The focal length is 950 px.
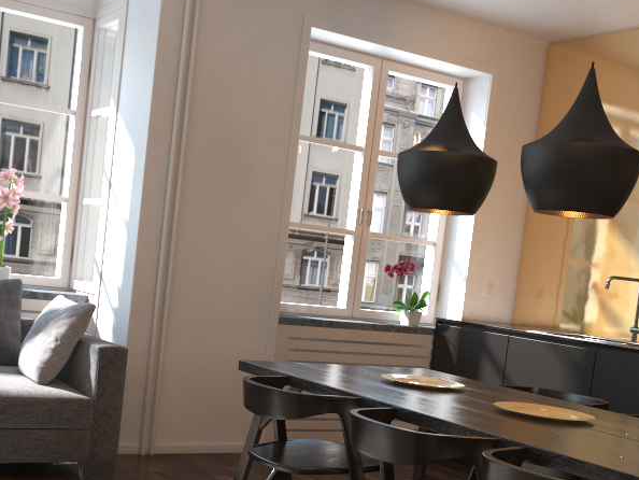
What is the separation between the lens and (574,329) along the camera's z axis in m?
6.21

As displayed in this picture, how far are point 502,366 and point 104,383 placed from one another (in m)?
2.49

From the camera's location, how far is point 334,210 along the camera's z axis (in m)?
54.2

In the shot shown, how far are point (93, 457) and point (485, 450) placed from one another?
2178mm

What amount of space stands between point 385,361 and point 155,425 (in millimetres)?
1632

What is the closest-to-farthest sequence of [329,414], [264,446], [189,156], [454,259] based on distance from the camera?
[264,446] < [189,156] < [329,414] < [454,259]

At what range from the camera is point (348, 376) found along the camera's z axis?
13.3 feet

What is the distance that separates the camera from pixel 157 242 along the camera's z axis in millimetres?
5117

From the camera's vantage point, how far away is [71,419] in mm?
4262

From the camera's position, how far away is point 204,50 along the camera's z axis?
17.2ft

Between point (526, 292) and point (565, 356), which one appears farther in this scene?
point (526, 292)

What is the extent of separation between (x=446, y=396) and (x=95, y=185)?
88.0 feet

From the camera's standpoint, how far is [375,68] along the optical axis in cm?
619

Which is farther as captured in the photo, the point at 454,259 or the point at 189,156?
the point at 454,259

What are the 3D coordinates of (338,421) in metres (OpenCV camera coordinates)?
(0.12, 1.12, 5.84)

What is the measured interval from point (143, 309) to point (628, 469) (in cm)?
308

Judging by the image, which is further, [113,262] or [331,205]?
[331,205]

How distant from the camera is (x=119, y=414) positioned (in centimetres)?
441

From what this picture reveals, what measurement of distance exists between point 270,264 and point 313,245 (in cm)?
4819

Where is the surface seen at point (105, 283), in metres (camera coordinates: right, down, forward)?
(-1.22, 0.25, 5.35)

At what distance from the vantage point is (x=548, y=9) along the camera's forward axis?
592 cm

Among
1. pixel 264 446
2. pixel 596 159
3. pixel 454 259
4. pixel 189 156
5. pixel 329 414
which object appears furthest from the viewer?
pixel 454 259

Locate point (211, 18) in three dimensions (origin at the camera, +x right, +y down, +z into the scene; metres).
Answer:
(-0.59, -1.19, 5.26)
